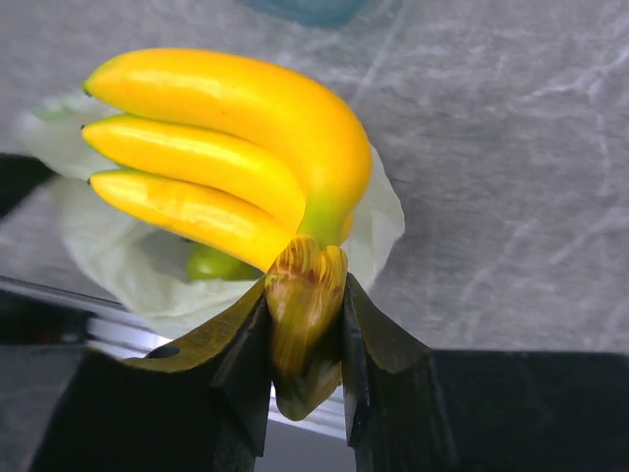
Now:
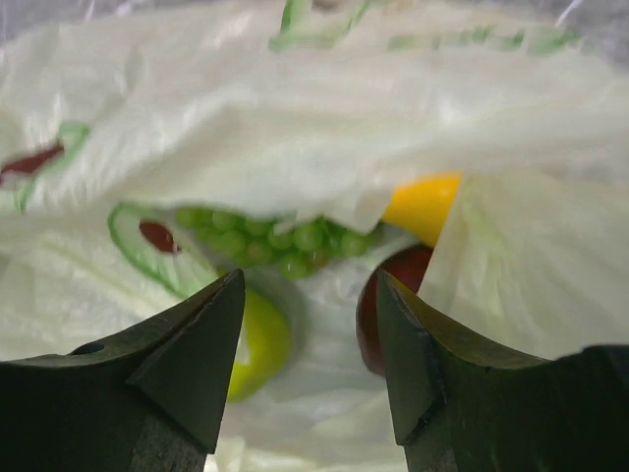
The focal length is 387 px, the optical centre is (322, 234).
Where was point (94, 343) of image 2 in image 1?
on the gripper
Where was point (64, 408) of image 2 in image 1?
on the gripper
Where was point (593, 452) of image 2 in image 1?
on the gripper
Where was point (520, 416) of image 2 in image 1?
on the gripper
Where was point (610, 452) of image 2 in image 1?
on the gripper
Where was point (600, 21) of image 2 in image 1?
[389, 71]
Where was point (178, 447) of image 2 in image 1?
on the gripper
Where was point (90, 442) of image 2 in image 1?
on the gripper
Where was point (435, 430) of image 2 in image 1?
on the gripper
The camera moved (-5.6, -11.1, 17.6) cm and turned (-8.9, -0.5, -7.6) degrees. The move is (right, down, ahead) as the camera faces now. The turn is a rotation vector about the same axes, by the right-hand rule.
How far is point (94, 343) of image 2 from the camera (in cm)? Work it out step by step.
Match in image 1: it moves with the camera, so can't triangulate
Depth ≈ 8.2 cm
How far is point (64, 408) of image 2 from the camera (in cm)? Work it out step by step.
Match in image 1: it moves with the camera, so can't triangulate
Depth ≈ 5.2 cm
